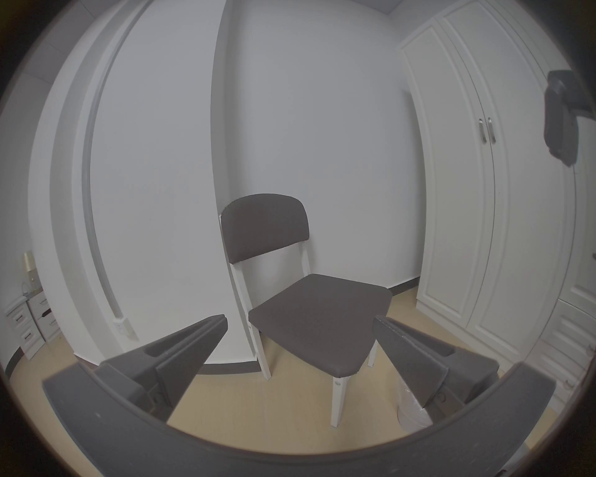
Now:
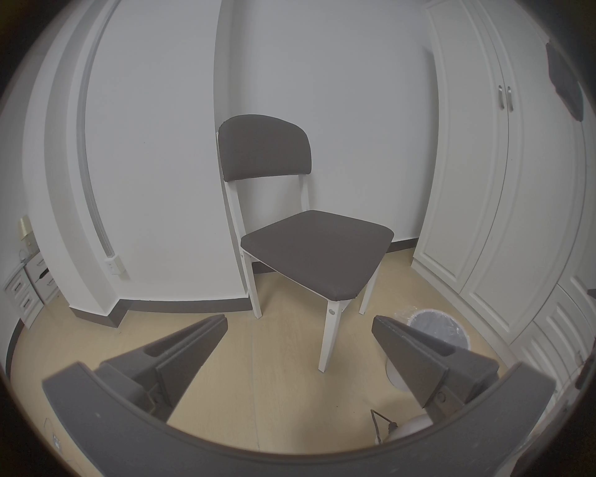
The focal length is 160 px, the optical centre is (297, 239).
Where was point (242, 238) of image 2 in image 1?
[249, 312]
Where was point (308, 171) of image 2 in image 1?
[307, 238]
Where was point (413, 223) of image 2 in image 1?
[412, 264]
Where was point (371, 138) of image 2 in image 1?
[362, 194]
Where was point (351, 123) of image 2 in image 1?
[342, 183]
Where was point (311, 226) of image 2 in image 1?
[313, 296]
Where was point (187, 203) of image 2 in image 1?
[195, 278]
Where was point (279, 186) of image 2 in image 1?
[280, 250]
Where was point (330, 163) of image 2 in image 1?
[326, 224]
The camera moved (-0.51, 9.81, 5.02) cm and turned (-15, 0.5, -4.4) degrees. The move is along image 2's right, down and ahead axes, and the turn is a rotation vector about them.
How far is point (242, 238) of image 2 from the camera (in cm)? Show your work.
Same point in image 1: (249, 312)
Lens distortion: too large to triangulate
Depth ≈ 48.6 cm
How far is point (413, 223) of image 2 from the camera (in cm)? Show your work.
Same point in image 1: (412, 264)
Lens distortion: too large to triangulate
Depth ≈ 105.7 cm
